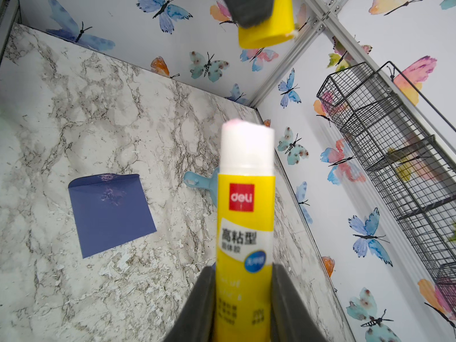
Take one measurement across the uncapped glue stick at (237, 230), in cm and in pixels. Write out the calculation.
Real size ~ 2.0 cm
Edges: (217, 230), (272, 231)
Size in the image = sqrt((272 - 217)**2 + (231 - 230)**2) = 55 px
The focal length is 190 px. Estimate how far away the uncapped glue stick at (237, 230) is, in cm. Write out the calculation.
Distance = focal length * real size / size in the image = 190 * 2.0 / 55 = 6.9 cm
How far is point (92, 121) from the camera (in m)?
0.392
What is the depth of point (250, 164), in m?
0.067
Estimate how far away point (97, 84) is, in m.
0.440
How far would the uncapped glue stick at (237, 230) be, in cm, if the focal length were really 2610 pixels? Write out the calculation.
Distance = focal length * real size / size in the image = 2610 * 2.0 / 55 = 94.9 cm
